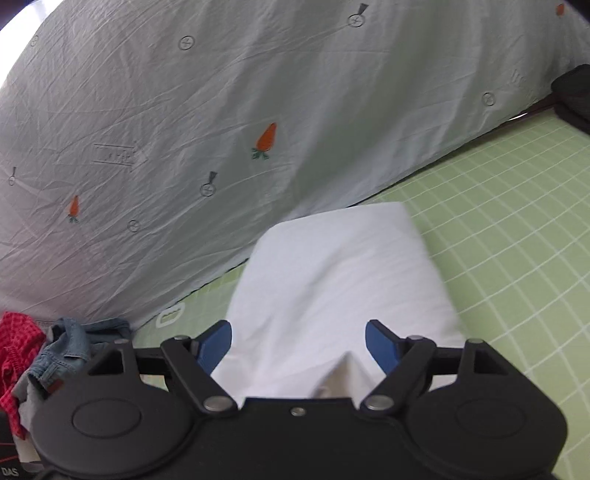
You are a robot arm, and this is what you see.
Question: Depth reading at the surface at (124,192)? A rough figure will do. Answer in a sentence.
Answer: The camera is 467 millimetres from the surface at (124,192).

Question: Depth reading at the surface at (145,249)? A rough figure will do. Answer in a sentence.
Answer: The camera is 524 millimetres from the surface at (145,249).

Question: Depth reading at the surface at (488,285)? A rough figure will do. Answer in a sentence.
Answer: The camera is 252 millimetres from the surface at (488,285).

